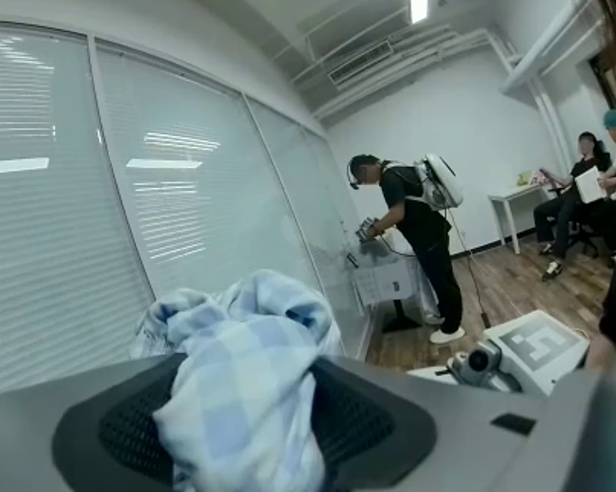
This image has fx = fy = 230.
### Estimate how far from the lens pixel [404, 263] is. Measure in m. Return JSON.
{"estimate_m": 1.957}

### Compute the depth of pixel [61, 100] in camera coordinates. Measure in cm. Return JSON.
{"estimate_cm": 36.8}

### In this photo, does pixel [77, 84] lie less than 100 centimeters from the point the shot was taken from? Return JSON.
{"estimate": true}

